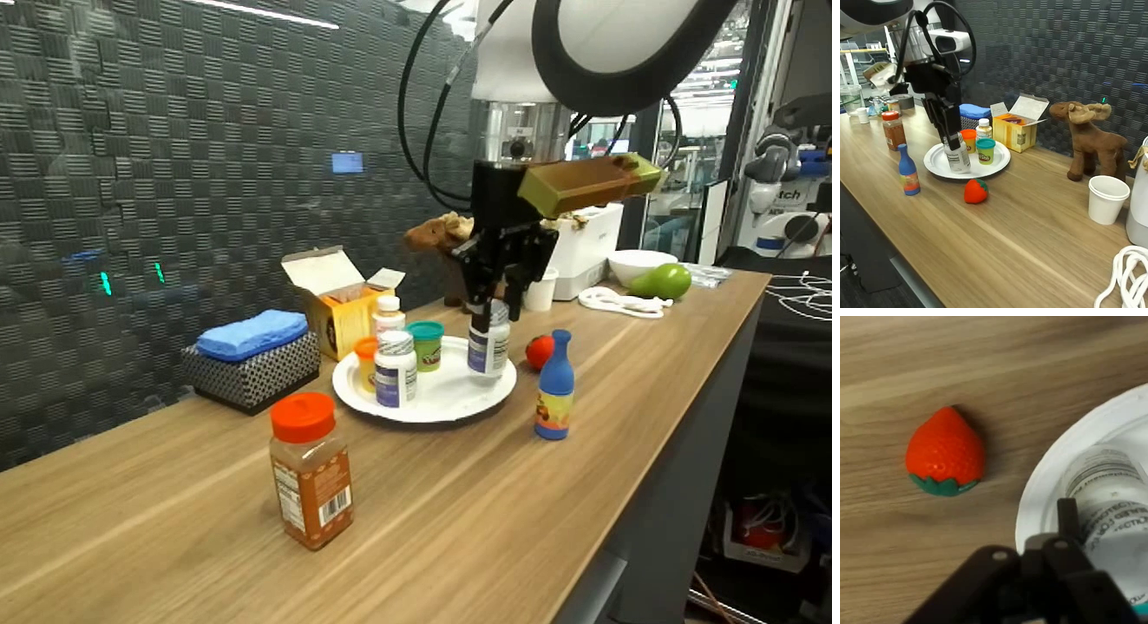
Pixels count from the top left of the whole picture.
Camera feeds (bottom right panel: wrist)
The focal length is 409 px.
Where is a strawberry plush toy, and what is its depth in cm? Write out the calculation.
Location: (946, 450)
Edge pixels: (920, 426), (972, 487)
Size in the image = √((972 − 920)² + (487 − 426)²) = 80 px
Real size ≈ 4.3 cm
Depth = focal length × real size ÷ size in the image = 409 × 4.3 ÷ 80 = 22.0 cm
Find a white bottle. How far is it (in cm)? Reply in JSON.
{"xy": [1108, 475], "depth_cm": 18.4}
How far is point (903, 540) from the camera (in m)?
0.289
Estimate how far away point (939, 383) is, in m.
0.235
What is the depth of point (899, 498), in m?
0.273
